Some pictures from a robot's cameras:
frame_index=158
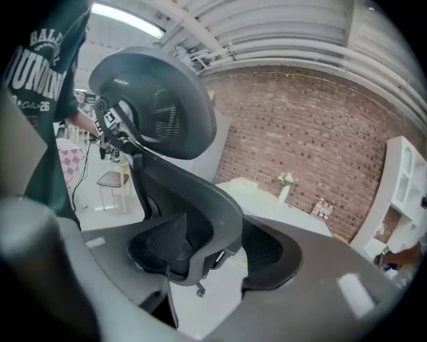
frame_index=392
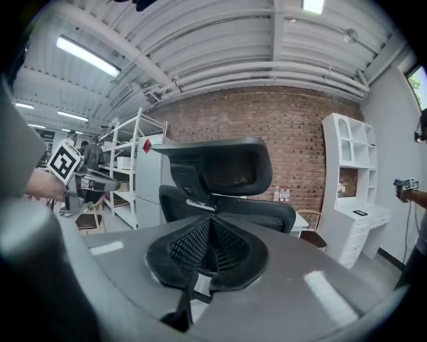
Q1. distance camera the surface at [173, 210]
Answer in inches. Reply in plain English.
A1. Its depth is about 16.3 inches.

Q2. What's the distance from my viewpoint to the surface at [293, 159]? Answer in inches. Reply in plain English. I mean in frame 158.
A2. About 38.7 inches from the camera.

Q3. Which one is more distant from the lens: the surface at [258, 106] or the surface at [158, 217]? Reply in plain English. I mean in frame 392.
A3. The surface at [258, 106] lies farther out.

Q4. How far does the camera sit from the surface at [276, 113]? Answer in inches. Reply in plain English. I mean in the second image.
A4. Estimated at 49.0 inches.

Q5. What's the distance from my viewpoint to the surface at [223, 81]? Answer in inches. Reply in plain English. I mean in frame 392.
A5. It's about 51.5 inches away.

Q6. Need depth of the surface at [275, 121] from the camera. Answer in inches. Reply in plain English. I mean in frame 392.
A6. 49.2 inches or so.

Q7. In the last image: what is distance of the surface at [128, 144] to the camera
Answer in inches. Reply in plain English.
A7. 51.0 inches, roughly.

